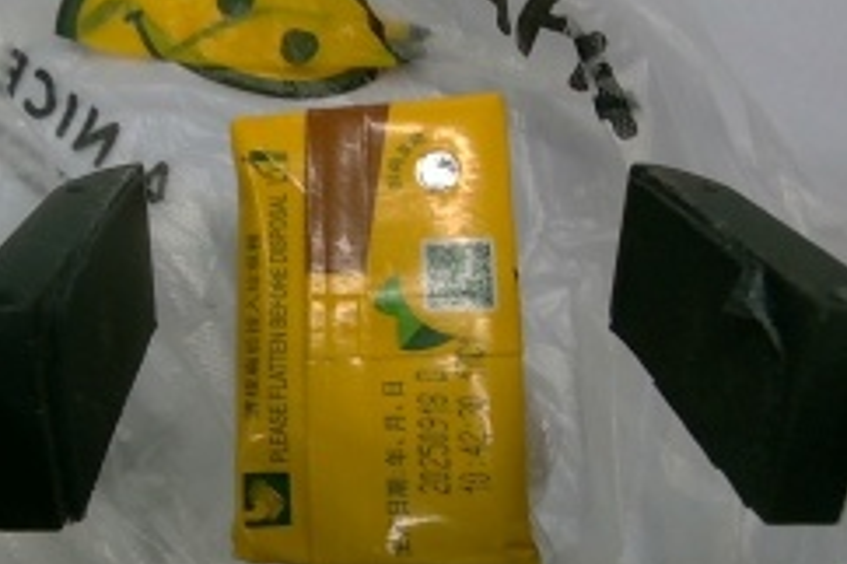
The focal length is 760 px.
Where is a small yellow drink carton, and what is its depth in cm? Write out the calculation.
Location: (383, 366)
Opposite edges: (241, 336), (521, 334)
Apparent size = √((521 − 241)² + (336 − 334)²) = 280 px
True size ≈ 3.9 cm
Depth = focal length × true size ÷ apparent size = 760 × 3.9 ÷ 280 = 10.6 cm
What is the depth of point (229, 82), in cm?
23.2
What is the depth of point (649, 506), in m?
0.188
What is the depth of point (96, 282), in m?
0.082
